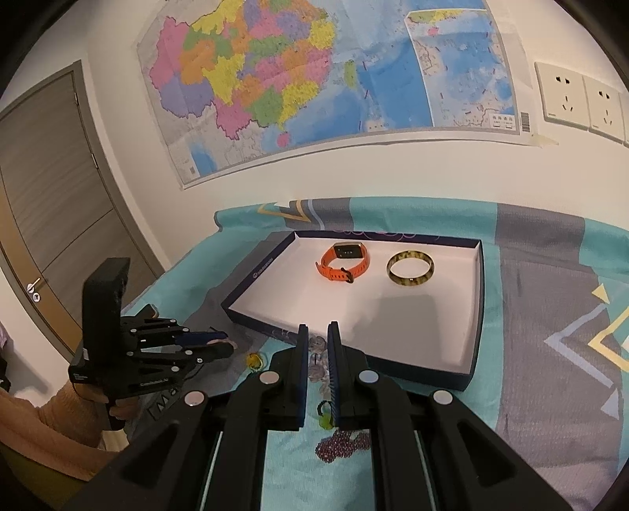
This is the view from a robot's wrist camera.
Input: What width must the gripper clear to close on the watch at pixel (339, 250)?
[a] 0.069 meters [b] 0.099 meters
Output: a
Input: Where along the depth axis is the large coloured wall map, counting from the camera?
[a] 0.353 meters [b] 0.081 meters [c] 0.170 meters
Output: a
